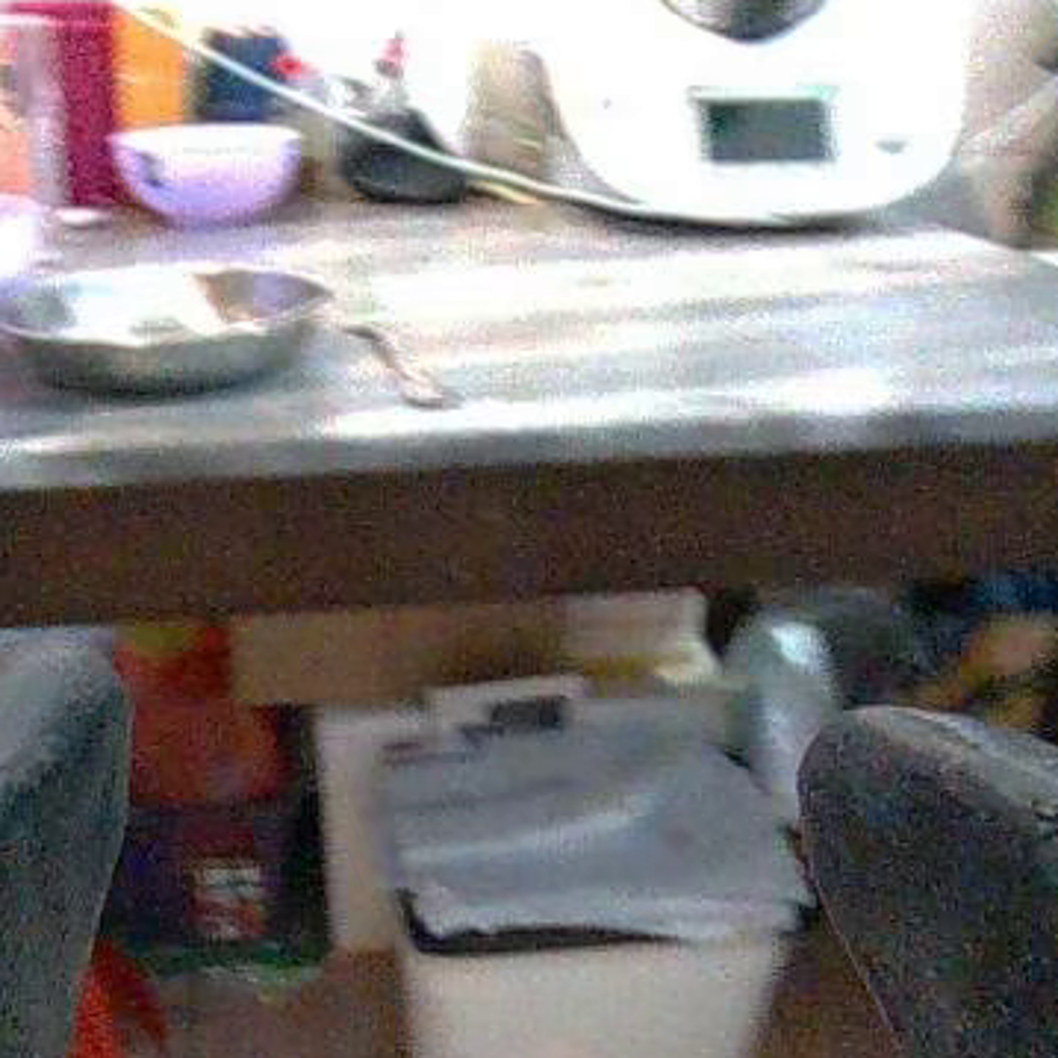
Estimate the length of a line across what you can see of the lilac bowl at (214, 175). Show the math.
Actual size ≈ 13.0 cm
Opposite edges: (122, 175), (296, 175)
Apparent size = 296 - 122 = 174 px
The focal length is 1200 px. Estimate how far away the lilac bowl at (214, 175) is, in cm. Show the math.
Distance = focal length * actual size / apparent size = 1200 * 13.0 / 174 = 89.7 cm
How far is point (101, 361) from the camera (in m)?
0.50
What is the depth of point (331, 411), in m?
0.50
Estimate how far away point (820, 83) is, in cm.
84.0
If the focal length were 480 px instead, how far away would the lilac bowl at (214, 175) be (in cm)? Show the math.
Distance = focal length * actual size / apparent size = 480 * 13.0 / 174 = 35.9 cm
